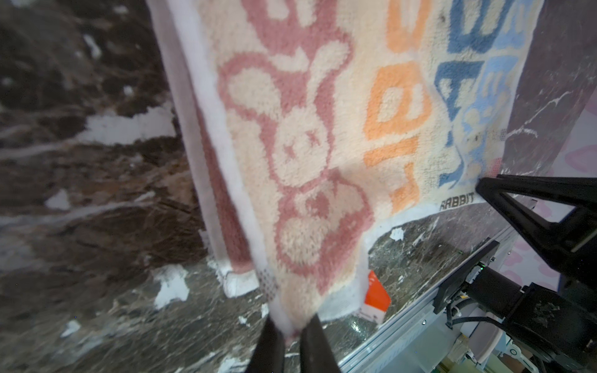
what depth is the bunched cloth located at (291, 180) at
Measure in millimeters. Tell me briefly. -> Approximately 91 mm.
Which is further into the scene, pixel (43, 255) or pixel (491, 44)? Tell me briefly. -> Pixel (491, 44) is further away.
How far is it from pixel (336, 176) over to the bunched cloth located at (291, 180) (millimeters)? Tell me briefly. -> Looks like 26 mm.
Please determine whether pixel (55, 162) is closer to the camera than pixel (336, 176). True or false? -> True
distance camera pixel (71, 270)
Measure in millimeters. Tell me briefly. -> 75 mm or so.
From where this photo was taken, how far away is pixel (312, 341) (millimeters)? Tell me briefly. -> Somewhere near 66 mm.
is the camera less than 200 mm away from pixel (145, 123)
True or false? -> True
